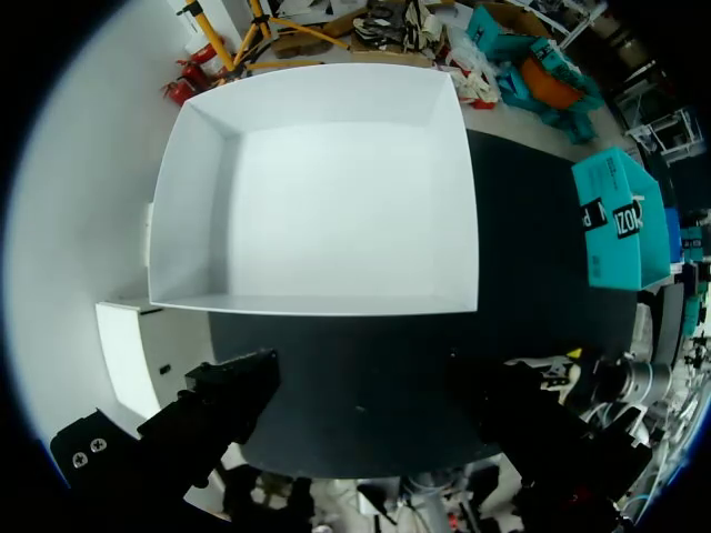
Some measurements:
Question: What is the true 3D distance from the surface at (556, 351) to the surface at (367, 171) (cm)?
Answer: 51.6 cm

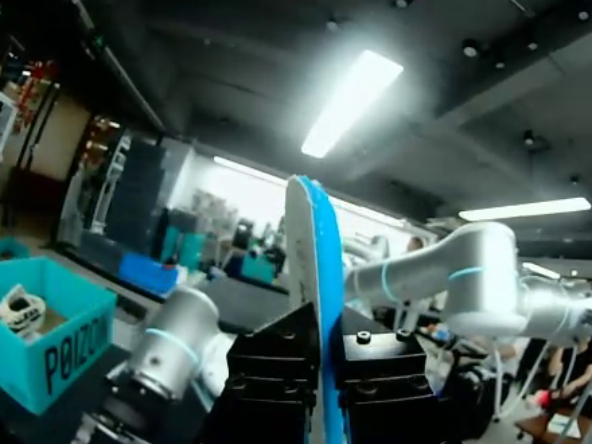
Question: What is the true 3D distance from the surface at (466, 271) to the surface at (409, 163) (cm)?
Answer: 346.8 cm

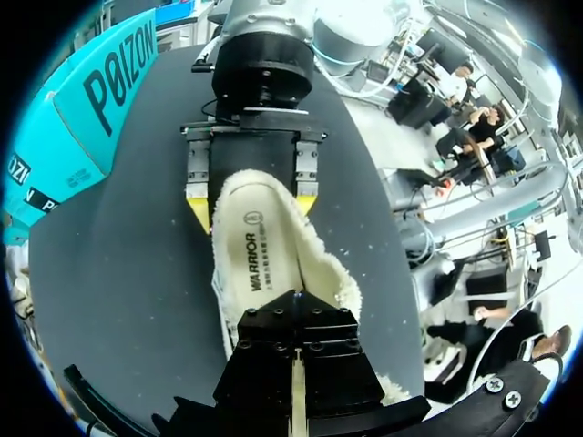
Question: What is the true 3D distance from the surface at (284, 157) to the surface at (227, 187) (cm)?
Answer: 10.3 cm

